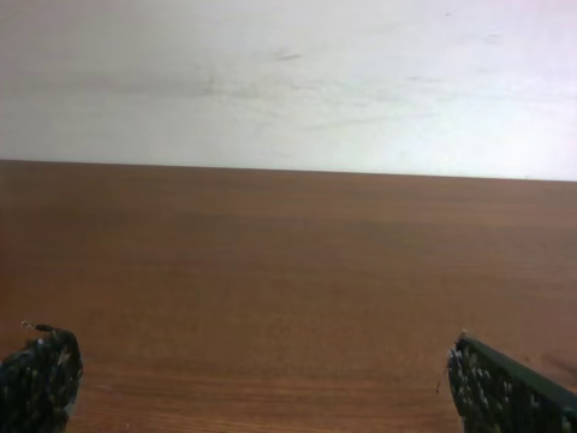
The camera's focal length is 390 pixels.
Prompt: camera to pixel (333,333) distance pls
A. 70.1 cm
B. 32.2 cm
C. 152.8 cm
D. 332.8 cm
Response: B. 32.2 cm

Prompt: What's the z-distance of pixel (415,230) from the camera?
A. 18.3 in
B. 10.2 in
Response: A. 18.3 in

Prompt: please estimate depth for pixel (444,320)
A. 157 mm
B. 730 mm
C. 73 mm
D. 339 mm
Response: D. 339 mm

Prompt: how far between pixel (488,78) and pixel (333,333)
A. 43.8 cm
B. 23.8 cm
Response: A. 43.8 cm

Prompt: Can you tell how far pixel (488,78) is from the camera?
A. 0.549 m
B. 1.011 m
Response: A. 0.549 m

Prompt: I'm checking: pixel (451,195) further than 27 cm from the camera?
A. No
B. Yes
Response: B. Yes

